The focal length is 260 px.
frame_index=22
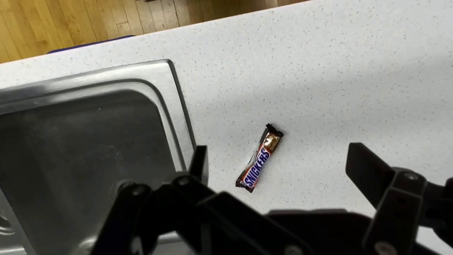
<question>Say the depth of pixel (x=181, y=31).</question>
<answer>400 millimeters</answer>
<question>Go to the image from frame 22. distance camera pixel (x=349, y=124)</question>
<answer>439 millimeters</answer>
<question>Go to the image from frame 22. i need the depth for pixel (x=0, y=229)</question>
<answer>582 millimeters</answer>
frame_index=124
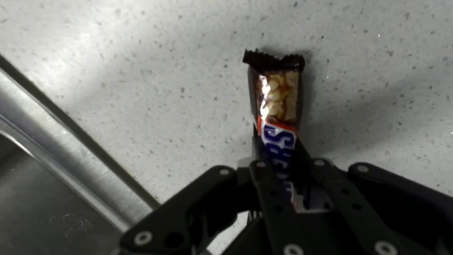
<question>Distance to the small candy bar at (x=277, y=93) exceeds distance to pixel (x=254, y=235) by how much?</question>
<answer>56 millimeters</answer>
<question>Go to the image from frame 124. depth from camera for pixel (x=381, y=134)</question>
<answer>170 millimeters</answer>
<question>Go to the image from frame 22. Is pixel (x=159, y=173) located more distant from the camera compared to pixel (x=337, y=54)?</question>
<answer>yes</answer>
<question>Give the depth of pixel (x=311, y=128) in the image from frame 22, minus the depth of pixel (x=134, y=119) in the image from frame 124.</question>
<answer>272 millimeters</answer>
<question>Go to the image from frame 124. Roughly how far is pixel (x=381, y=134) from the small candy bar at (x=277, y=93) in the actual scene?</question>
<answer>82 millimeters</answer>
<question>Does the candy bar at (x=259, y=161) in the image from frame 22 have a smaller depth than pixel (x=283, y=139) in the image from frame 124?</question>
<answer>no</answer>
